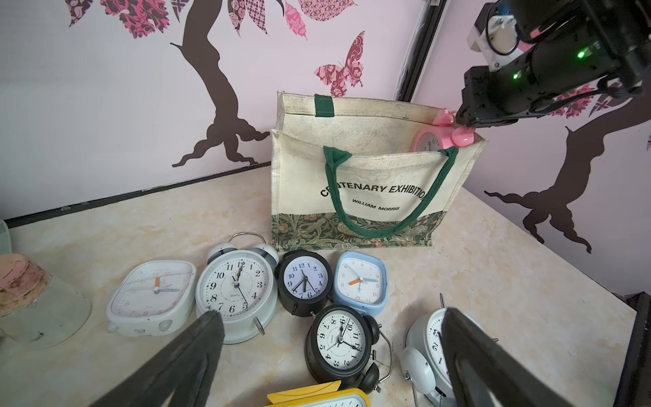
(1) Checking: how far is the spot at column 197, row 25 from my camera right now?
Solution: Estimated at 41.6 cm.
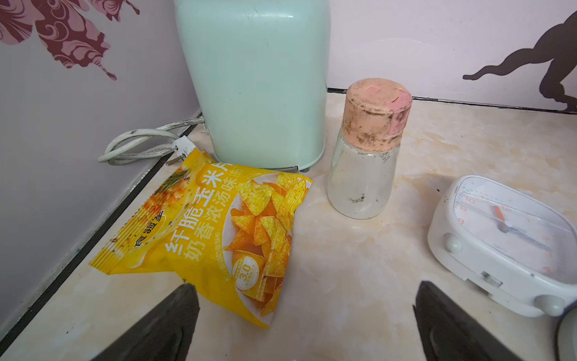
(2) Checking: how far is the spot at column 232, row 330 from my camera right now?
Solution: Estimated at 17.2 cm.
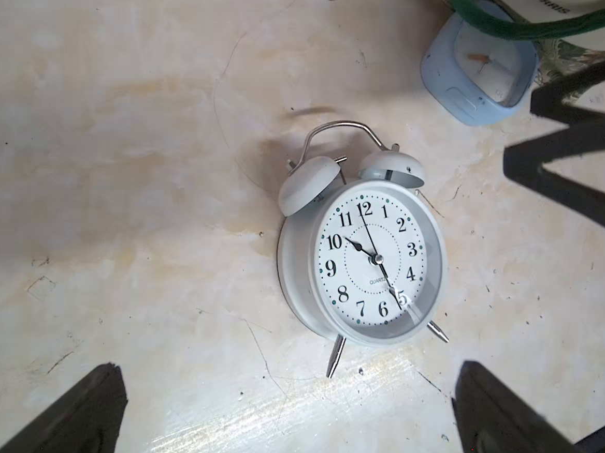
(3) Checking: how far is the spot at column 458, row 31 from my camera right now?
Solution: Estimated at 29.6 cm.
